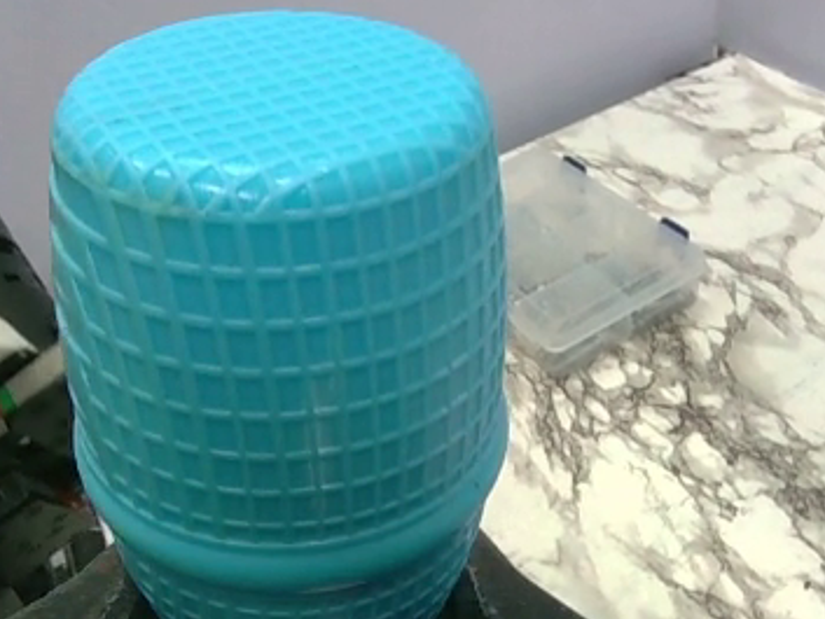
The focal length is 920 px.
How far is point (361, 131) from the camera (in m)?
0.070
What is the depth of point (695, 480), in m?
0.559
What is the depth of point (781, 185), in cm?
73.0
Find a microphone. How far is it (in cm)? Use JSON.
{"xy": [279, 206], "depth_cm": 6.6}
